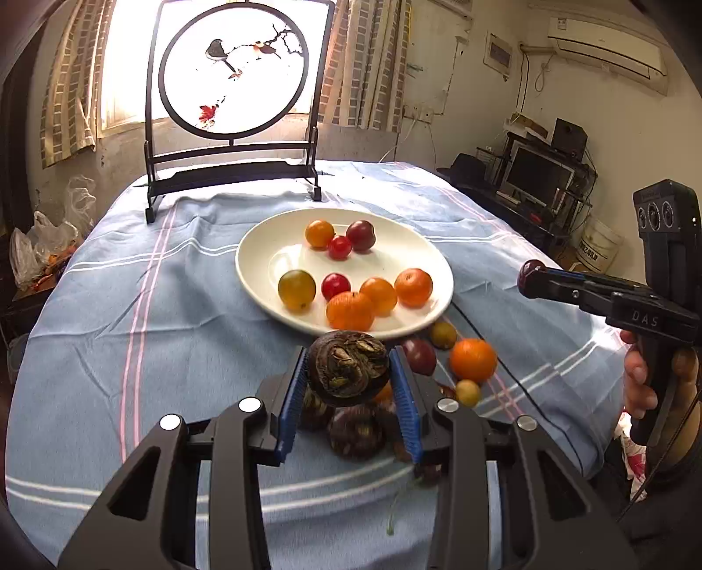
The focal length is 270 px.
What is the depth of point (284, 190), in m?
0.558
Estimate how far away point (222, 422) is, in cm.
6.6
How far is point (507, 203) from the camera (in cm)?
110.0
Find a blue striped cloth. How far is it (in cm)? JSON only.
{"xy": [131, 285], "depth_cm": 25.6}
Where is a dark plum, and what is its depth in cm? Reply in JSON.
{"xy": [360, 234], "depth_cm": 35.4}
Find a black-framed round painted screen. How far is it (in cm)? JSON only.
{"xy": [232, 74], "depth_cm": 35.4}
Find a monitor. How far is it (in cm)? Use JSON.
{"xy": [535, 173], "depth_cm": 122.3}
